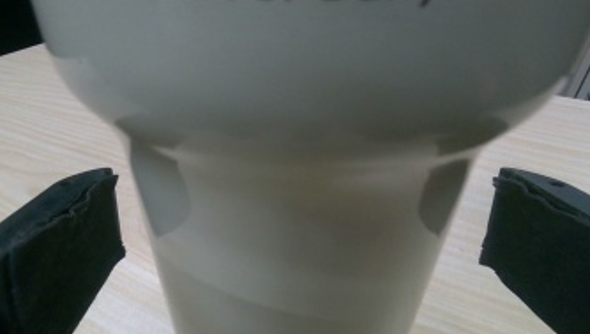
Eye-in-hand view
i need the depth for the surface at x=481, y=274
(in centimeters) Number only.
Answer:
22.1
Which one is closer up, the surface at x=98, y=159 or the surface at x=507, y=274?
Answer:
surface at x=507, y=274
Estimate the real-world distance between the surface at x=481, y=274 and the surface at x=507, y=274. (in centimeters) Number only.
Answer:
15.0
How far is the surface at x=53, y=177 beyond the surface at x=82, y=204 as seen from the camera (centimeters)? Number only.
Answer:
19.2
